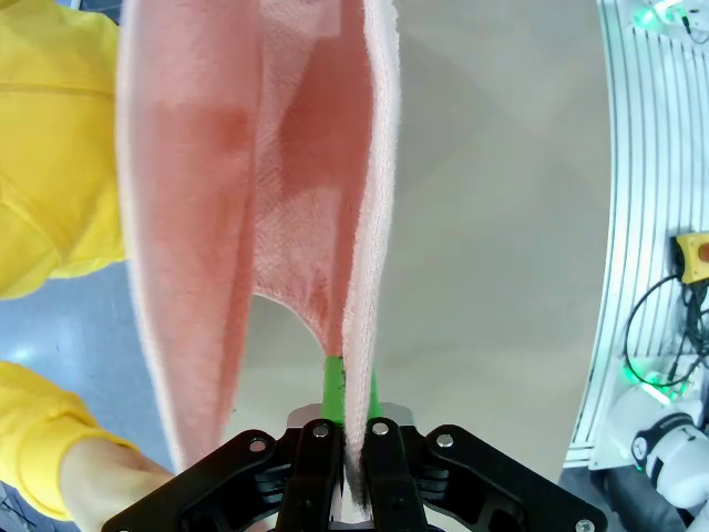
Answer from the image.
Depth estimate for the spot at pixel 664,400, please. Report lengths in centimetres. Number only.
=> 51.8
Work out how far the spot at pixel 674,104 is from the camera's viewpoint. Report lengths in centimetres. Number only.
=> 50.4
Tell me if the spot at pixel 535,316 is beyond 29 centimetres from the camera.
=> yes
Estimate the camera's range to the spot at pixel 108,161. Report lengths in centimetres. Number only.
=> 40.0
Judging from the image, how far is the spot at pixel 499,310 from the spot at pixel 100,53? Report lengths in centimetres. Number only.
=> 57.3
